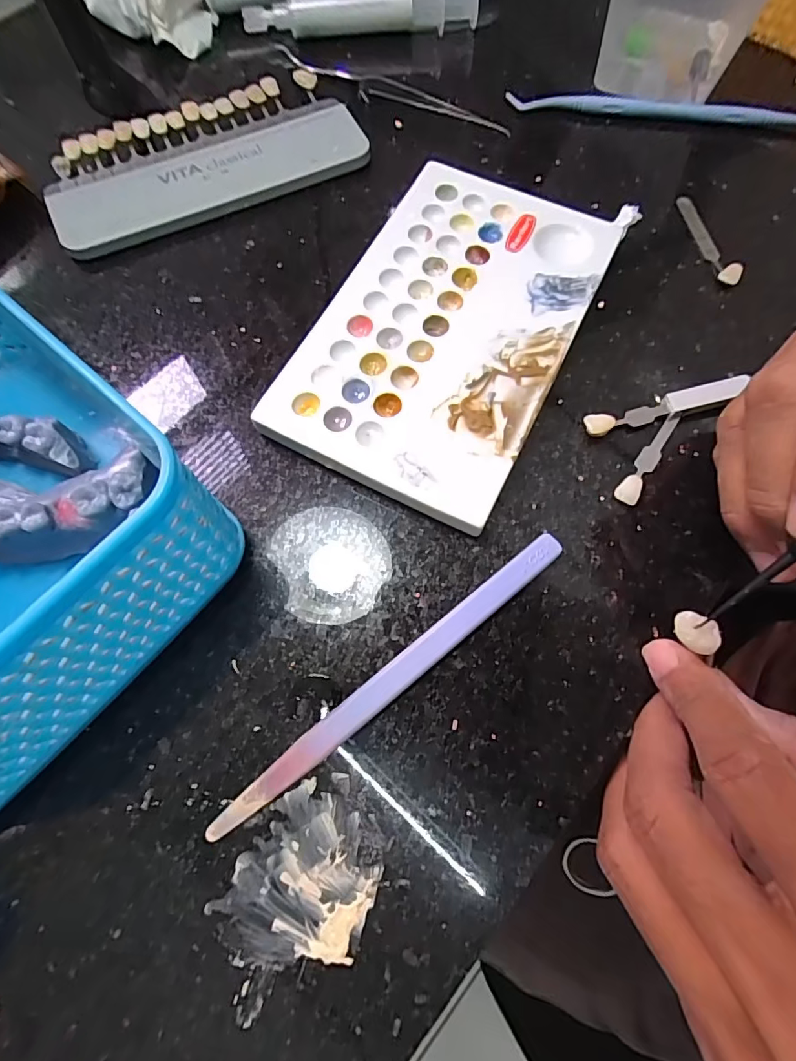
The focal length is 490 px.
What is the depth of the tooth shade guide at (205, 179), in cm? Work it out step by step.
Opposite edges: (46, 209), (348, 109)
True size ≈ 15.2 cm
Apparent size = √((348 - 46)² + (209 - 109)²) = 318 px
Distance from the camera = focal length · true size / apparent size = 490 · 15.2 / 318 = 23.4 cm
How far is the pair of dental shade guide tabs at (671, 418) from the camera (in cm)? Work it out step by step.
Opposite edges: (583, 424), (750, 378)
True size ≈ 6.6 cm
Apparent size = √((750 - 583)² + (424 - 378)²) = 173 px
Distance from the camera = focal length · true size / apparent size = 490 · 6.6 / 173 = 18.7 cm
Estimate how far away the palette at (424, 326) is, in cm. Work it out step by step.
Opposite edges: (510, 187), (362, 484)
True size ≈ 13.5 cm
Apparent size = √((510 - 362)² + (484 - 187)²) = 332 px
Distance from the camera = focal length · true size / apparent size = 490 · 13.5 / 332 = 19.9 cm
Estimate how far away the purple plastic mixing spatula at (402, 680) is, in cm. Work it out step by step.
Opposite edges: (205, 840), (557, 541)
True size ≈ 14.9 cm
Apparent size = √((557 - 205)² + (840 - 541)²) = 462 px
Distance from the camera = focal length · true size / apparent size = 490 · 14.9 / 462 = 15.8 cm
